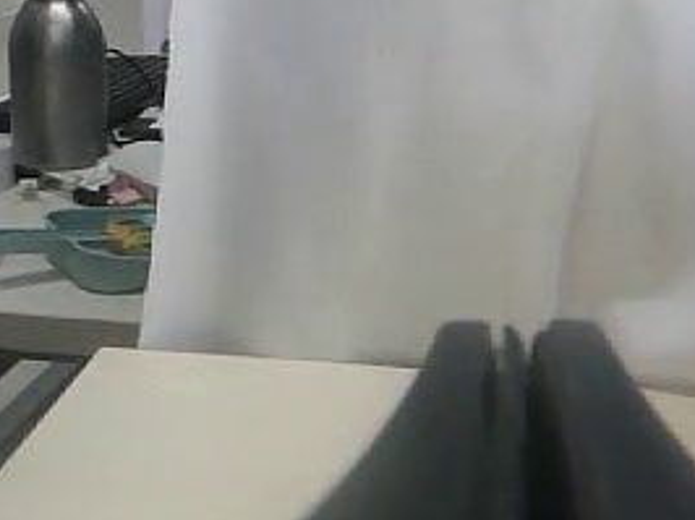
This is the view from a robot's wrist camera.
- I want to know how far the spot at [92, 32] is from the camera. (in m) Digits only.
= 0.907
- Find the distance between the spot at [189, 516] and the camera. (in m) Digits only.
= 0.574
- Check: the spot at [142, 142] nearer than 2 meters to camera? Write 1 for yes and 0 for no.
= 1
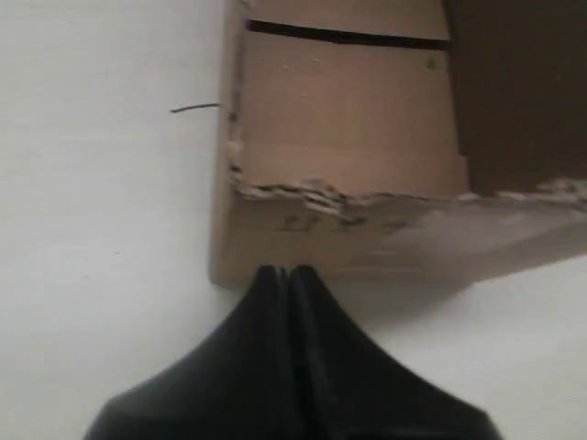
- I want to know how far the spot at [218, 183] is from the camera. (in m) Digits only.
= 0.331
- Find the distance between the spot at [348, 127] and the camera. (in m) Digits only.
= 0.364
- Check: the spot at [80, 273] nearer than 0.12 meters to camera? Write 1 for yes and 0 for no.
= 0
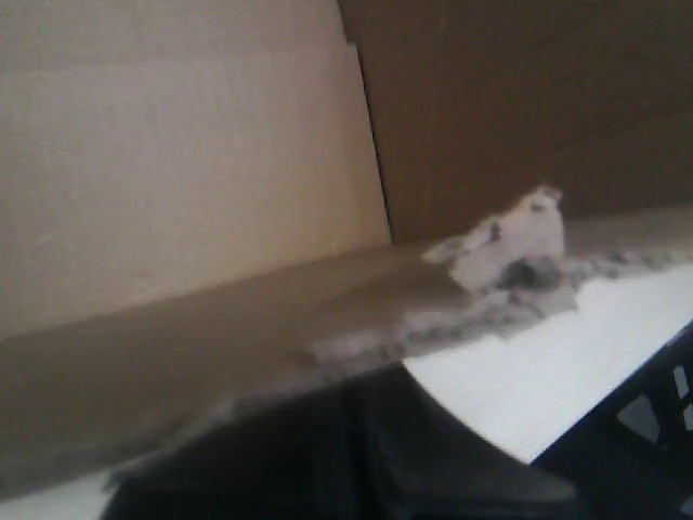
- I want to know how far the spot at [556, 504] is from the camera. (in m) Digits only.
= 0.049
- Find the distance between the spot at [275, 450] and the camera. (in m) Digits only.
= 0.064
- Check: the spot at [566, 407] nearer than 0.2 meters to camera? Write 1 for yes and 0 for no.
= 0
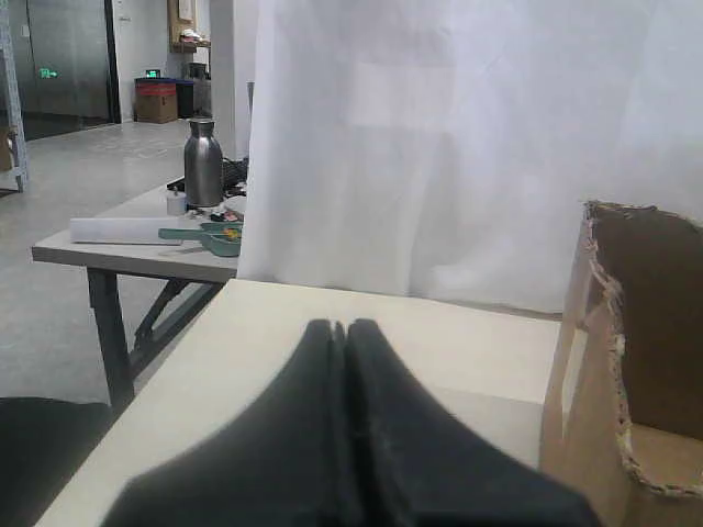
- I want to know how far the spot at [573, 152] is from the camera. (in m) Digits only.
= 0.614
- Find the distance between the spot at [182, 32] and the camera. (in m) Digits only.
= 3.549
- Check: the spot at [568, 179] nearer than 0.3 meters to camera? Write 1 for yes and 0 for no.
= 0
